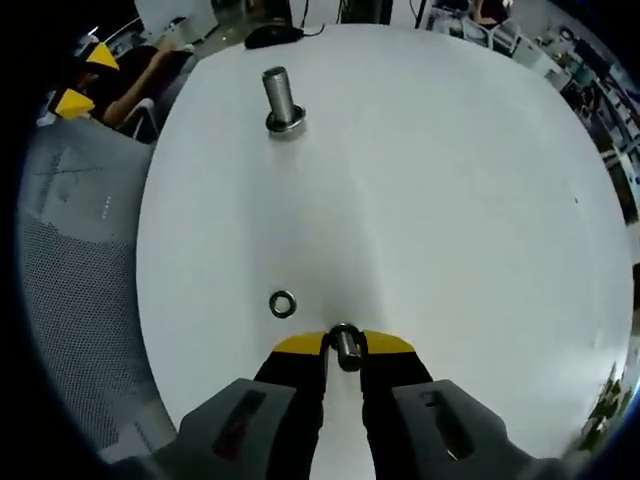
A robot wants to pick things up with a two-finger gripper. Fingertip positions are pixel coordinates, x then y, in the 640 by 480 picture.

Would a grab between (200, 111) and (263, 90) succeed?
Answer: No

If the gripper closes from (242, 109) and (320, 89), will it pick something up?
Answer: Yes

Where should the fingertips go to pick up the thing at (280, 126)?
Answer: [[243, 111], [320, 93]]

